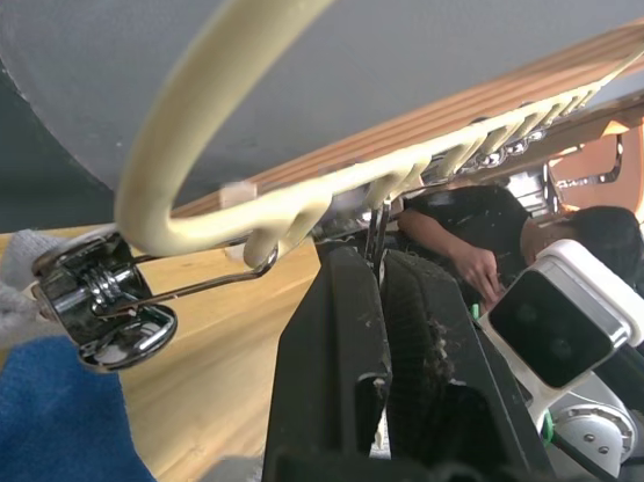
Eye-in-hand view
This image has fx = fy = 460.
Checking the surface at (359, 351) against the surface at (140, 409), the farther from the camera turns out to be the surface at (140, 409).
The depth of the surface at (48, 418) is 27.4 cm.
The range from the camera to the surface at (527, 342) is 17.4 cm.
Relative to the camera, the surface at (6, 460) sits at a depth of 25.0 cm.
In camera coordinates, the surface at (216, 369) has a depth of 40.5 cm.
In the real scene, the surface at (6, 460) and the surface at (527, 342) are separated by 27.2 cm, point to point.
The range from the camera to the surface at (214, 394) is 39.4 cm.
